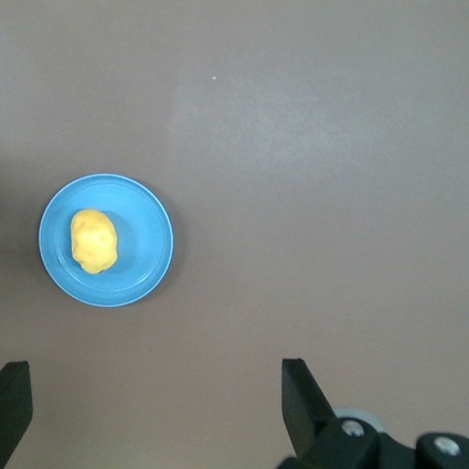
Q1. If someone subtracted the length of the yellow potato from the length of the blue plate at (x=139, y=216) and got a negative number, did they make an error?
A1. Yes.

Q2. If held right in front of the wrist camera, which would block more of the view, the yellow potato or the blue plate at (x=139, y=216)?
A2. The blue plate.

